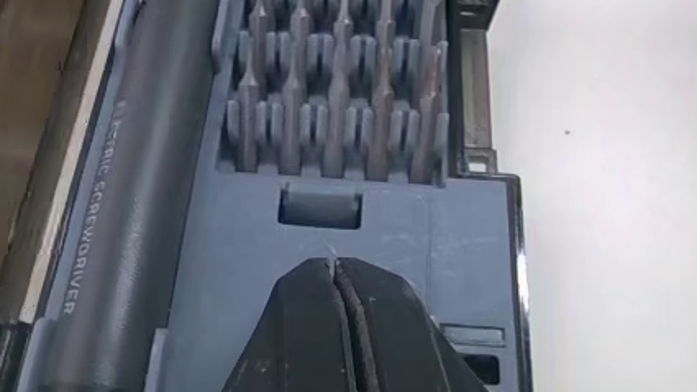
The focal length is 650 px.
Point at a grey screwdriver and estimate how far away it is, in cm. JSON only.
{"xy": [127, 256], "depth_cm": 10.2}
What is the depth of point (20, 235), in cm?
12.5
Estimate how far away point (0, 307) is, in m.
0.12
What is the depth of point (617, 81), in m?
0.14
